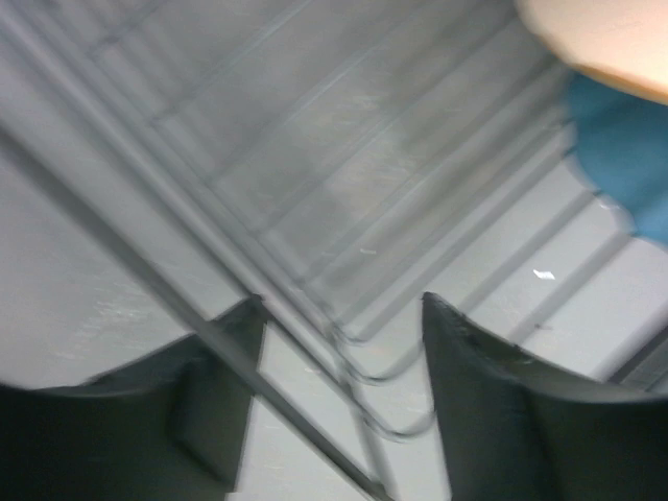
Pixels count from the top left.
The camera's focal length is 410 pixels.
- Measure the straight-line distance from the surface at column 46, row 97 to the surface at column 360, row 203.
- about 0.143 m
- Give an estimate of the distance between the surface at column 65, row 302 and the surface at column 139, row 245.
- about 0.042 m
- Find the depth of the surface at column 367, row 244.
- about 0.218 m
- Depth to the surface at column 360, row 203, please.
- about 0.211 m
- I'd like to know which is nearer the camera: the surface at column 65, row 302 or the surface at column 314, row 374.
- the surface at column 65, row 302
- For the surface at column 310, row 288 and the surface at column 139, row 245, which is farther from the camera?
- the surface at column 310, row 288
